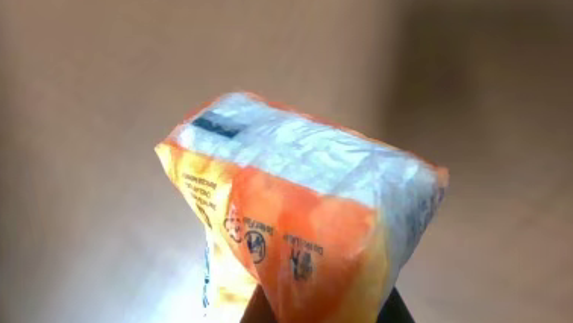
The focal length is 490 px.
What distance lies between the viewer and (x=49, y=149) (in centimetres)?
22.5

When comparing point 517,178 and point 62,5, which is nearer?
point 517,178

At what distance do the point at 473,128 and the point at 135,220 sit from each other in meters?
0.148

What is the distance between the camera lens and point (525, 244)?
0.192 m

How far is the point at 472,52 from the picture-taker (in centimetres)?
19.4

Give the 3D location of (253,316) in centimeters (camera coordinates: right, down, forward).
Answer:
(-0.5, 2.3, 7.4)

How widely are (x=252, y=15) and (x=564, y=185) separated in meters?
0.145

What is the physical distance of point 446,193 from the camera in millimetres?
197

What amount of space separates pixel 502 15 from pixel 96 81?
176 mm

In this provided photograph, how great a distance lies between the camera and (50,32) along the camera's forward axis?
22.4cm

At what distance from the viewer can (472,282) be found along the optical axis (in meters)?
0.196

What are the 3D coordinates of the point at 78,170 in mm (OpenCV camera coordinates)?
(-92, 4, 222)

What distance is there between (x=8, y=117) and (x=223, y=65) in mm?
102

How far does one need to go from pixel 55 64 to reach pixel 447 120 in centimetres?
17.4

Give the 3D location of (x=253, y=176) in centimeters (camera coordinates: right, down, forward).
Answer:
(-0.6, 0.3, 9.7)

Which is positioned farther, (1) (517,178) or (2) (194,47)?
(2) (194,47)

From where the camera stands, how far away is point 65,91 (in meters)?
0.223

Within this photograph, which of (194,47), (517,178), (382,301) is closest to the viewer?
(382,301)

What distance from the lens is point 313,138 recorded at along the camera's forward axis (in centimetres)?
10.8

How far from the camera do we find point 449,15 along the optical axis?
0.195 metres

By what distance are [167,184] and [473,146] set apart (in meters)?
0.129

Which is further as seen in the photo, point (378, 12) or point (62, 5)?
point (62, 5)

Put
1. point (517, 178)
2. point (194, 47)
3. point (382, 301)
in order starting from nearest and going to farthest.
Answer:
point (382, 301) → point (517, 178) → point (194, 47)
